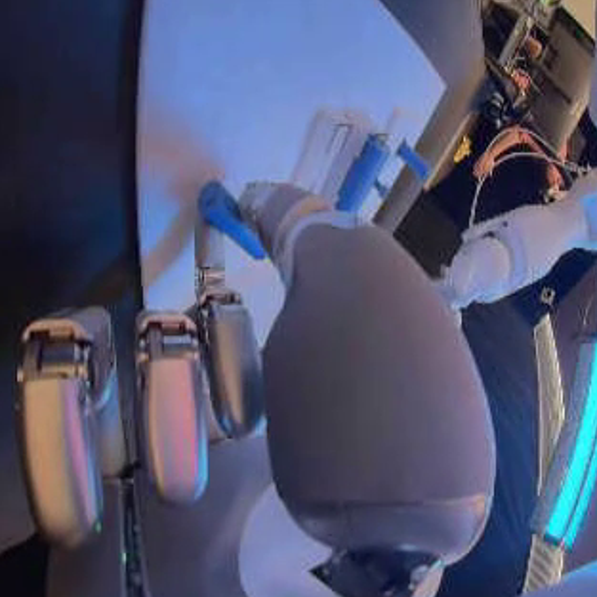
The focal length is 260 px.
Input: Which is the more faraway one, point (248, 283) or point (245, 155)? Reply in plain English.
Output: point (248, 283)
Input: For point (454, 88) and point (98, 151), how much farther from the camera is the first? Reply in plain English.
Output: 0.27 m, approximately.
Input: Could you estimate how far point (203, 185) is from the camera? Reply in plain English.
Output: Depth: 0.11 m.
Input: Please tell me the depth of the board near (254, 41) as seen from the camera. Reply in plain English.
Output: It's roughly 0.08 m from the lens.
